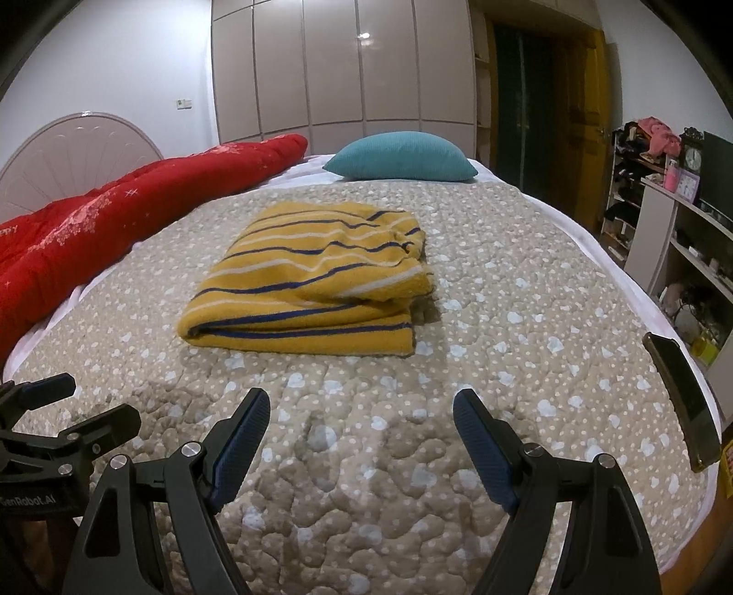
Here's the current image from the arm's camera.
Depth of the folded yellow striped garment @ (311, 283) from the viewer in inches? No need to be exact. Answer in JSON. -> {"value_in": 8}
